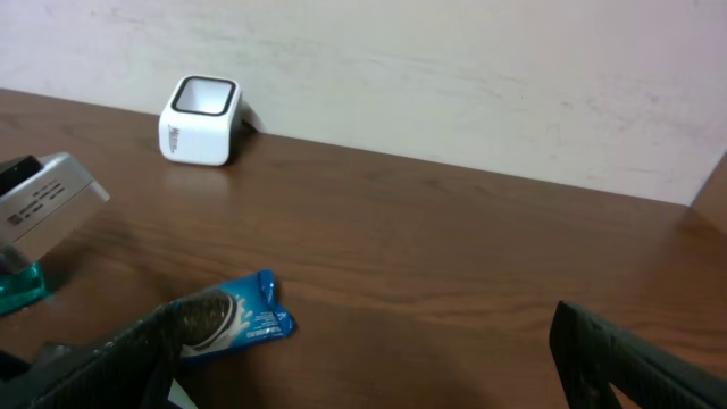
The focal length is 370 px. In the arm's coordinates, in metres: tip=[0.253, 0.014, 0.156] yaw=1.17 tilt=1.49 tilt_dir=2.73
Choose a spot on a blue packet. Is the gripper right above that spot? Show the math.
Blue packet: pixel (233, 317)
Spot straight below the gripper: below the picture
Error right in the picture: about -0.074 m
Error up in the picture: about 0.118 m
Picture right, in the arm's axes = (cos(yaw), sin(yaw)) = (cos(1.17), sin(1.17)) = (0.390, 0.921)
Picture up, in the arm's axes = (-sin(yaw), cos(yaw)) = (-0.921, 0.390)
Move = error right * picture right + error up * picture up = -0.074 * (0.390, 0.921) + 0.118 * (-0.921, 0.390) = (-0.138, -0.022) m
New position = tip + move = (0.253, 0.014) + (-0.138, -0.022) = (0.115, -0.008) m
Length of the move = sqrt((-0.138)^2 + (-0.022)^2) = 0.140 m
Lined up (within 0.02 m)? 0.140 >= 0.02, so no
